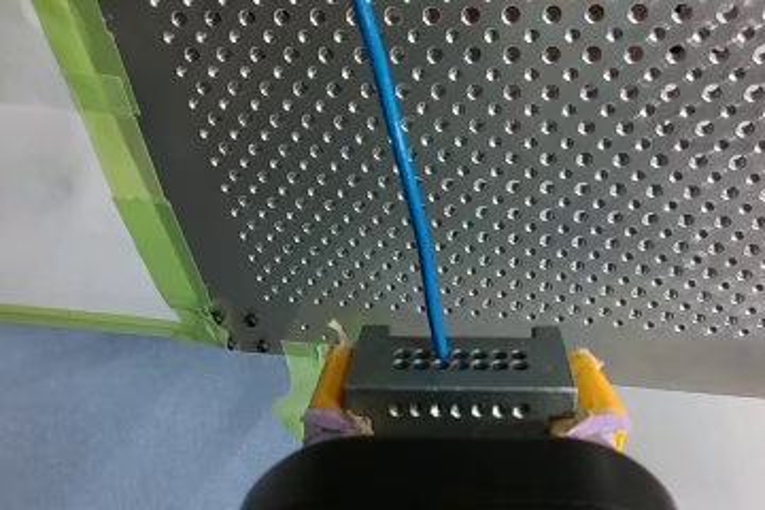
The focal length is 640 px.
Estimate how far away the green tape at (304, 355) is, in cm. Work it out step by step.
Real size ≈ 7.2 cm
Opposite edges: (293, 433), (306, 343)
Size in pixels = √((306 - 293)² + (433 - 343)²) = 91 px
Depth = focal length × real size / size in pixels = 640 × 7.2 / 91 = 50.6 cm
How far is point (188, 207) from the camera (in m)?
0.440
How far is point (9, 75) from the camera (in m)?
0.396
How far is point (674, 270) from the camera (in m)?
0.405
